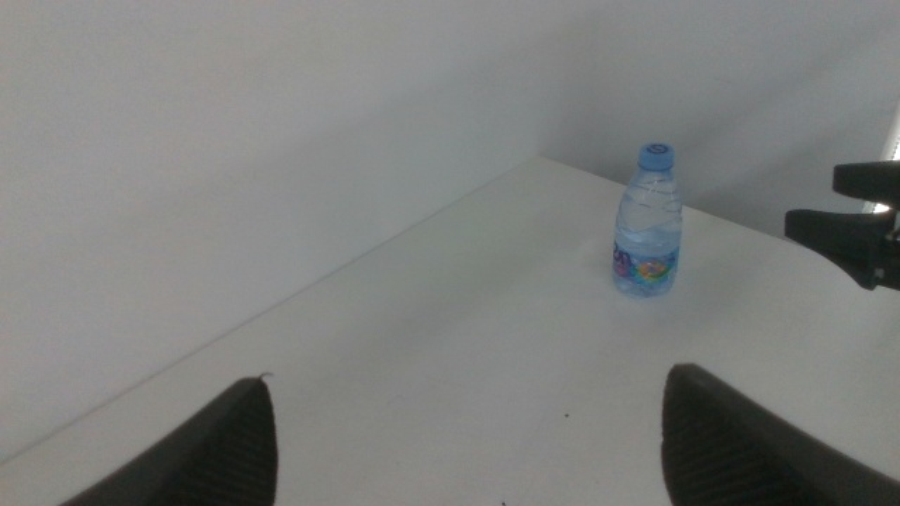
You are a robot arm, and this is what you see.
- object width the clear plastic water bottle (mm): 59
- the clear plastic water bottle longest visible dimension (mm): 160
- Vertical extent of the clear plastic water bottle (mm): 154
